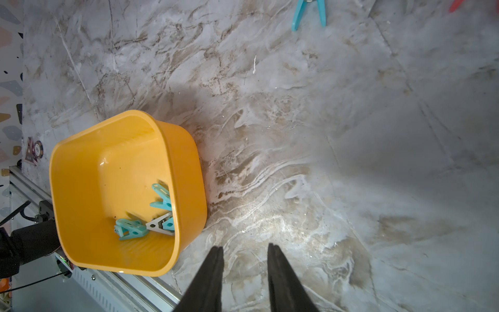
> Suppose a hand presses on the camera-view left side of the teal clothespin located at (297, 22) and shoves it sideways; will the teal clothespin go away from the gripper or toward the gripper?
away from the gripper
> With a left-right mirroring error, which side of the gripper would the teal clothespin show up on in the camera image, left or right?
left
